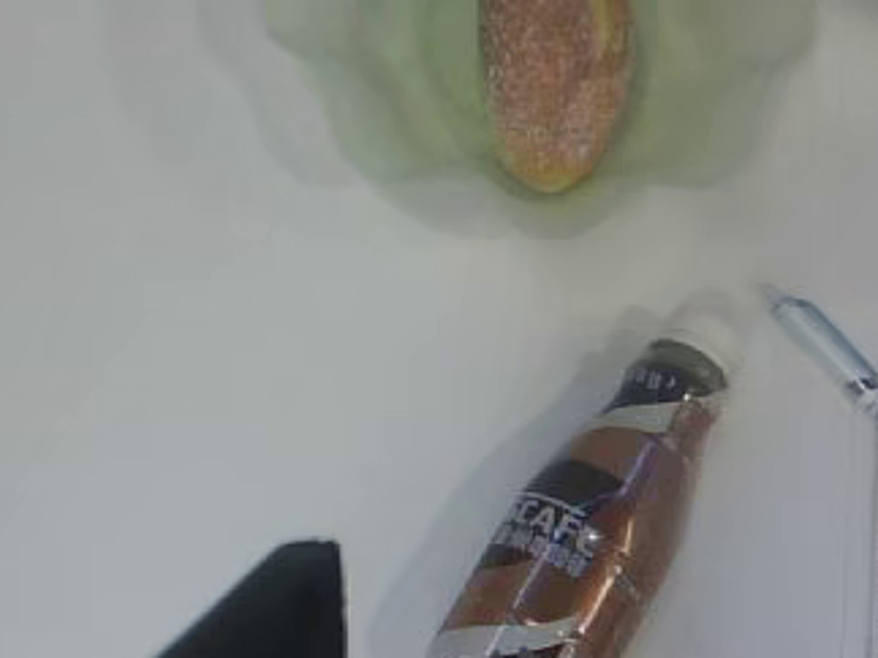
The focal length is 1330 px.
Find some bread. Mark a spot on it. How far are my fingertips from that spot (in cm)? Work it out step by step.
Where the fingertips would meet: at (641, 634), depth: about 12.0 cm
Bread: at (555, 14), depth: about 50.9 cm
Forward = object depth - fingertip depth = 50.9 - 12.0 = 38.9 cm
Right of the fingertips: about -2.5 cm
Down from the fingertips: about -13.4 cm
Total distance = sqrt(forward^2 + right^2 + down^2) = sqrt(38.9^2 + (-2.5)^2 + (-13.4)^2) = 41.2 cm
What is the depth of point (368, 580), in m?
0.49
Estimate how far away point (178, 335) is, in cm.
51.2
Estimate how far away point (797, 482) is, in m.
0.52
